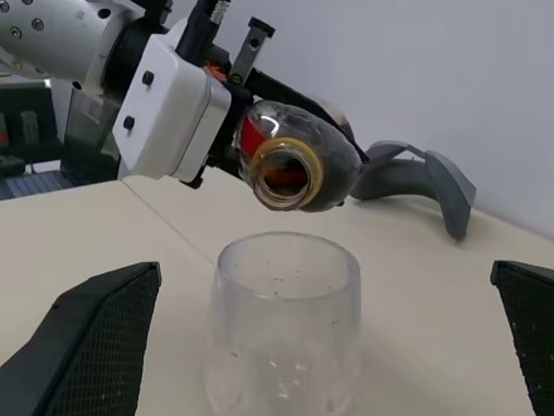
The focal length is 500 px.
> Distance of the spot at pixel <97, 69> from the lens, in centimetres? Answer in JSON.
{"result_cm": 24.5}
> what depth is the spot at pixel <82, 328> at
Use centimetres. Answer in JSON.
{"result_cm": 6.8}
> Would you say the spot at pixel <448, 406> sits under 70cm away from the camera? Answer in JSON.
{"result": true}
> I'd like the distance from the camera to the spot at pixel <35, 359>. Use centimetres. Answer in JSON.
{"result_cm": 6.3}
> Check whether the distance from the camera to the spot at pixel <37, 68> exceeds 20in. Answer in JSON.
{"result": false}
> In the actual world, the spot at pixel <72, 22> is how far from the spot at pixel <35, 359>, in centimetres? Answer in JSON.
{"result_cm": 21.1}
